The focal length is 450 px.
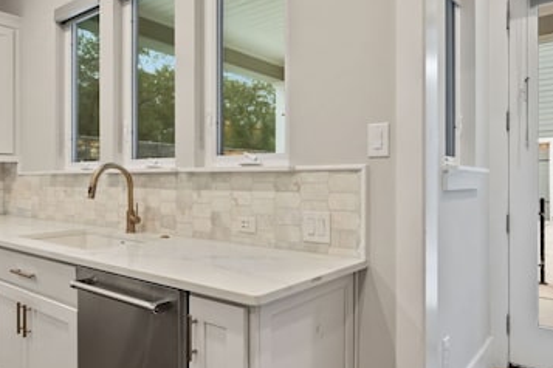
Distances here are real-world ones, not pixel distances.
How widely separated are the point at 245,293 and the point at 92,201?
77.6 inches

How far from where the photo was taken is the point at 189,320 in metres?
1.33

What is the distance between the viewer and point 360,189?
5.55ft

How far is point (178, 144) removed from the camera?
7.63 ft

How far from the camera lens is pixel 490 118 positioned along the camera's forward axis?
112 inches

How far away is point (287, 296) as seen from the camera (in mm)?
1310

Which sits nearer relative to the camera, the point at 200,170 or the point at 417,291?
the point at 417,291

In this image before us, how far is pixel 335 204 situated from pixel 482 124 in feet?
4.58

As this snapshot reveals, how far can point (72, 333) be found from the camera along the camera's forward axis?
5.63 ft

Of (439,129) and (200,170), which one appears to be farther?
(200,170)

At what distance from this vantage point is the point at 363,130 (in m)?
1.69

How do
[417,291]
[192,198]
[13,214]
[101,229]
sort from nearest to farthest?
[417,291]
[192,198]
[101,229]
[13,214]

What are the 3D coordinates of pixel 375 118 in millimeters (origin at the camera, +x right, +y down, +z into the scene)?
(354, -241, 1662)

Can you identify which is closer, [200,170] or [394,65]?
[394,65]

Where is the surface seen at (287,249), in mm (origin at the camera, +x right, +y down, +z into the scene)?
(38, 272, 1884)

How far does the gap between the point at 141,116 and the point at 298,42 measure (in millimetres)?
1282

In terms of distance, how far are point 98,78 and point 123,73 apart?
0.34 meters

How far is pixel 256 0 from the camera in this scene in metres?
2.21

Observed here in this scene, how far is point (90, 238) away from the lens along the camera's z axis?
2.62 metres

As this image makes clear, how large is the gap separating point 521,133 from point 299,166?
1.70m

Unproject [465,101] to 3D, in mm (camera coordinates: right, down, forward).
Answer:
(1027, -459, 2550)

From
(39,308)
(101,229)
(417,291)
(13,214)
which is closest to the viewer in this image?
(417,291)

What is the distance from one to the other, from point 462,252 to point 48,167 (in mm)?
2760
